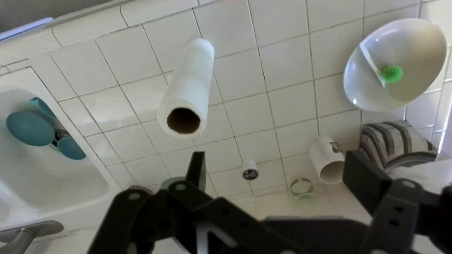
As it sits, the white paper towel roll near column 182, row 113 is 11 inches tall.
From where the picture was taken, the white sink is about 37 inches away.
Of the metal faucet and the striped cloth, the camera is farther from the metal faucet.
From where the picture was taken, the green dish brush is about 23 inches away.
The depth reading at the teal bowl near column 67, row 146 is 36 inches.
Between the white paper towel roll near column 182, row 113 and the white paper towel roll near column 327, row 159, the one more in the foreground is the white paper towel roll near column 182, row 113.
